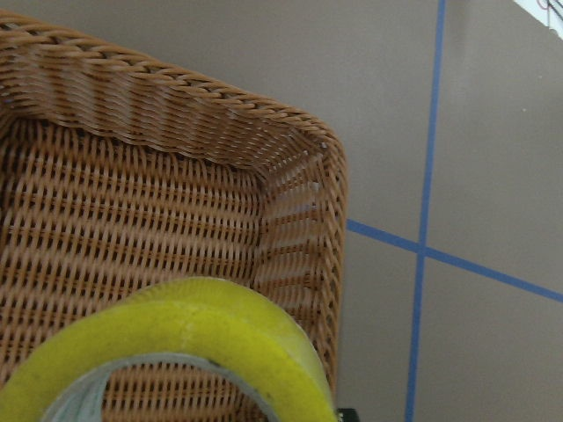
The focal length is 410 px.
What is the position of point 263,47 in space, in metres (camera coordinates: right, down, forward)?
(-0.015, -0.136, 0.337)

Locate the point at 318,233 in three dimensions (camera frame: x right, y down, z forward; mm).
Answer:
(25, 14, 272)

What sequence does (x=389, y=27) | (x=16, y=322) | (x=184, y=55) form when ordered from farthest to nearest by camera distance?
(x=389, y=27)
(x=184, y=55)
(x=16, y=322)

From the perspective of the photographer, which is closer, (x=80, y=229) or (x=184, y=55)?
(x=80, y=229)

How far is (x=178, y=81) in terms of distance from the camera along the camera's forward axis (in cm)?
23.4

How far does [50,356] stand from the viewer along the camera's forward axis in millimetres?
115

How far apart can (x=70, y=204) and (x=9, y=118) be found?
2.37 inches

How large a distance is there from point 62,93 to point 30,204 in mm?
68

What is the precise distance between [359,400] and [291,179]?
18.1 centimetres

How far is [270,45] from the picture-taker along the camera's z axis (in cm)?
34.0

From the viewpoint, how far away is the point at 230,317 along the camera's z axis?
114 mm

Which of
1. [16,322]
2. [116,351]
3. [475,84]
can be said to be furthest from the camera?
[475,84]

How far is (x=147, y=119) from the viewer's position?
0.835ft

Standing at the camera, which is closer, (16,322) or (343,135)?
(16,322)

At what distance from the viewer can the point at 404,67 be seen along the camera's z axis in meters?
0.40

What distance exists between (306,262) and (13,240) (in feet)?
0.58

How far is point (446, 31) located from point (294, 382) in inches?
17.45

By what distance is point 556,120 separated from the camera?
498 mm

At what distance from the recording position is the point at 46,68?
8.35 inches

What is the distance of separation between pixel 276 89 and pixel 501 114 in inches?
10.92

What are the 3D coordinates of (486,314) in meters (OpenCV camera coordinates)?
(0.200, 0.099, 0.398)

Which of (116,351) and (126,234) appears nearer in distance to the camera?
(116,351)

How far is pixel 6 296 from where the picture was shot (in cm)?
22.8
